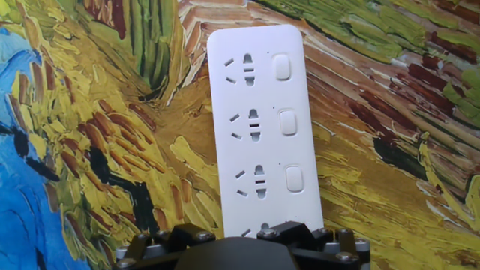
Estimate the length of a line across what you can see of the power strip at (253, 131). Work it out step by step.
Real size ≈ 7.0 cm
Endpoints: (215, 135), (311, 125)
Size in the image = √((311 - 215)² + (135 - 125)²) = 97 px
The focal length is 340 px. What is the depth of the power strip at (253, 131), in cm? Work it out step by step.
Depth = focal length · real size / size in the image = 340 · 7.0 / 97 = 24.5 cm
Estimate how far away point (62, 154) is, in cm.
26.9
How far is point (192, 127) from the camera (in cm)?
27.6
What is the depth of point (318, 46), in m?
0.286
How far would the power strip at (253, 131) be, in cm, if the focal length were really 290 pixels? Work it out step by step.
Depth = focal length · real size / size in the image = 290 · 7.0 / 97 = 20.9 cm
